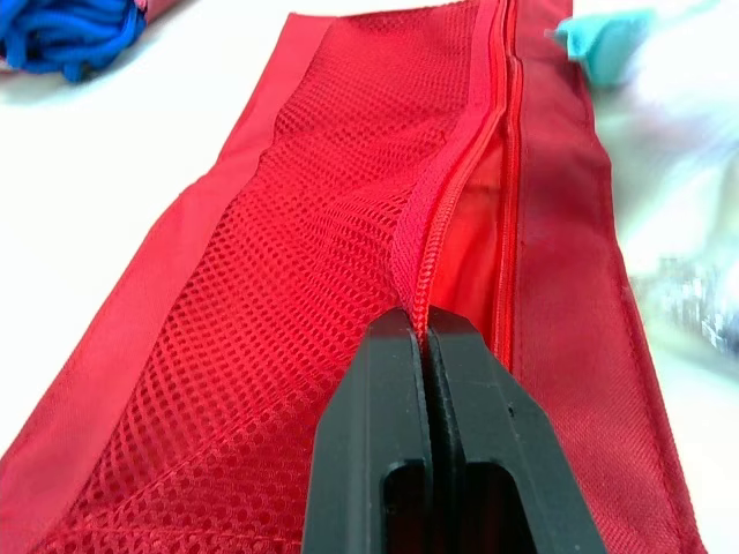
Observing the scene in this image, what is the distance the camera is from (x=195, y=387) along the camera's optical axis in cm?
11.9

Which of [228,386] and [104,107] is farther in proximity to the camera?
[104,107]

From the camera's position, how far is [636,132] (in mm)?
179

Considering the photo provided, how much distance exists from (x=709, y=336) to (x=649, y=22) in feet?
0.477

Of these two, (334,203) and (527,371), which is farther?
(334,203)

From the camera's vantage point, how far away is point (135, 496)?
0.339 feet

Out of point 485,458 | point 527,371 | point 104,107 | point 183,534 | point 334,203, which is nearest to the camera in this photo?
point 485,458

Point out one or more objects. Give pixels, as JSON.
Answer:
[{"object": "mesh lip", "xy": [407, 230]}]

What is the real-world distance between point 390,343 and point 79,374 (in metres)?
0.113

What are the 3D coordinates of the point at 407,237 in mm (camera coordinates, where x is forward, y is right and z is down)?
(106, 8, -9)

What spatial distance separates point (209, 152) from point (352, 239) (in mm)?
128

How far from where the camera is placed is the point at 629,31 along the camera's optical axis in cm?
18.9

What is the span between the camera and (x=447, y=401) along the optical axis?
6.5 cm

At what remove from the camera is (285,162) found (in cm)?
18.6

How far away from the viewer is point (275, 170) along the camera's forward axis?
185 mm

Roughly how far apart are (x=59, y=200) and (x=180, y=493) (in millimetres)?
186

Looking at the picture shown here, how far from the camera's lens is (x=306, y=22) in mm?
262

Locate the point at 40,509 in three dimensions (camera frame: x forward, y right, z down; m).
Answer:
(0.109, -0.080, 0.057)
